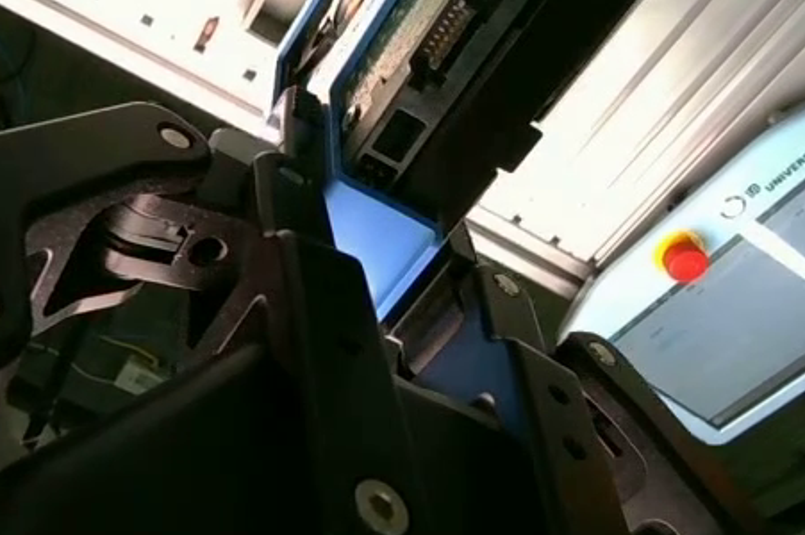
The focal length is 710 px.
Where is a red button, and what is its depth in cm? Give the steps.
Position in the image: (684, 261)
Edges: (671, 276), (701, 246)
Apparent size = √((701 − 671)² + (276 − 246)²) = 42 px
Real size ≈ 3.0 cm
Depth = focal length × real size ÷ apparent size = 710 × 3.0 ÷ 42 = 50.7 cm
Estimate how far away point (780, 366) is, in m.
0.589
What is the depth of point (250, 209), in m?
0.112
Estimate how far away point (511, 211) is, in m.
0.559
